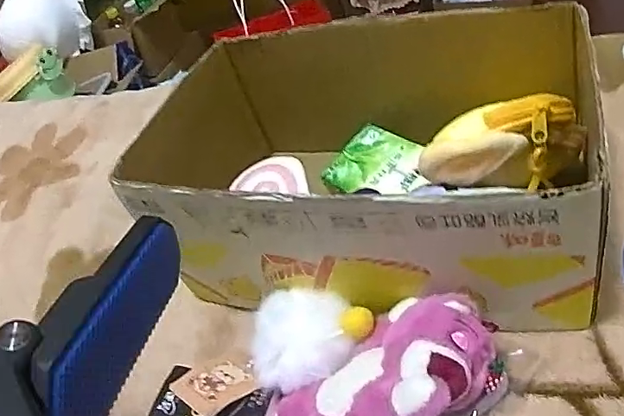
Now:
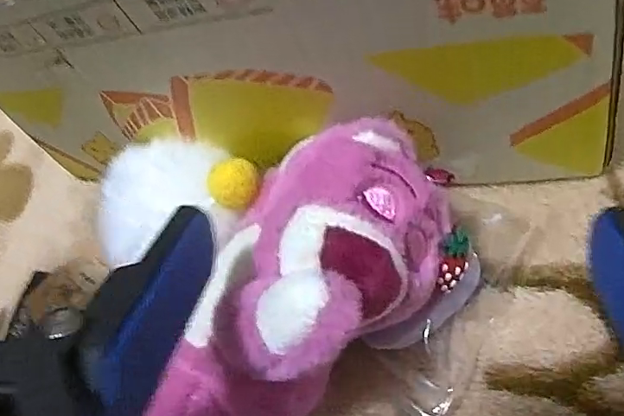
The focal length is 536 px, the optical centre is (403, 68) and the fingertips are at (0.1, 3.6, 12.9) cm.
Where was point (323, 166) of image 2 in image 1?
[428, 319]
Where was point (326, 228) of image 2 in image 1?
[431, 353]
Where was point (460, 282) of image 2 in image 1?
[497, 388]
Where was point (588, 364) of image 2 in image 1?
out of view
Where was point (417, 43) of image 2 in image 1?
[485, 254]
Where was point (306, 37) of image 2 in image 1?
[423, 247]
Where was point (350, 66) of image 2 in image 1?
[444, 262]
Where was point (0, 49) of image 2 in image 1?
[187, 216]
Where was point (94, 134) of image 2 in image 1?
[239, 275]
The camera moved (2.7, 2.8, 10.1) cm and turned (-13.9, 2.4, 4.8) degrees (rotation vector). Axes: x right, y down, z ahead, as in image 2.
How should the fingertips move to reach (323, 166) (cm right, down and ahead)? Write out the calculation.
Match in image 1: (428, 319)
Lens distortion: too large to triangulate
Depth ≈ 12.6 cm
Right of the camera = (x - centre x) * depth / focal length = (323 - 403) * 12.6 / 536 = -1.9 cm
Down from the camera = (y - centre y) * depth / focal length = (166 - 68) * 12.6 / 536 = 2.3 cm
From the fingertips = (right, down, depth) - fingertips = (-1.9, 2.3, 12.6) - (0.1, 3.6, 12.9) = (-2.0, -1.3, -0.3) cm
If I closed now, would that point be between the fingertips? maybe
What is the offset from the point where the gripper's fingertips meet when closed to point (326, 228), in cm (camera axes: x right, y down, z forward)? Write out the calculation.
Match in image 1: (431, 353)
Lens distortion: too large to triangulate
Depth ≈ 11.4 cm
Right of the camera = (x - centre x) * depth / focal length = (326 - 403) * 11.4 / 536 = -1.6 cm
Down from the camera = (y - centre y) * depth / focal length = (228 - 68) * 11.4 / 536 = 3.4 cm
From the fingertips = (right, down, depth) - fingertips = (-1.6, 3.4, 11.4) - (0.1, 3.6, 12.9) = (-1.7, -0.2, -1.5) cm
If I closed now, would that point be between the fingertips? yes
